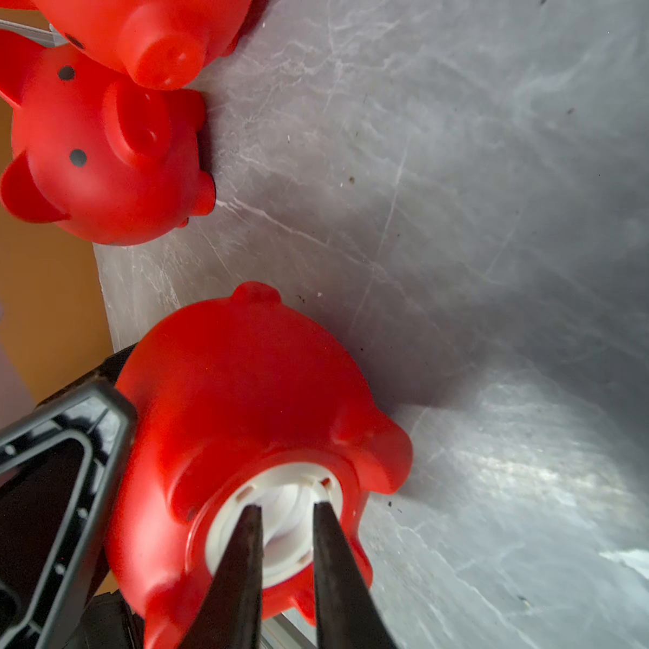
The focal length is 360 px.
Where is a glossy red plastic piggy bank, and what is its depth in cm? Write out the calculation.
Position in the image: (264, 426)
Opposite edges: (110, 520), (379, 411)
Apparent span = sqrt((379 - 110)^2 + (520 - 411)^2) = 290 px
Real span: about 8.7 cm
Distance from the camera = focal length * real span / apparent span = 360 * 8.7 / 290 = 10.8 cm
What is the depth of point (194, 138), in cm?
21.3
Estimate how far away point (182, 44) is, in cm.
14.0
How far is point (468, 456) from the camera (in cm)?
12.4
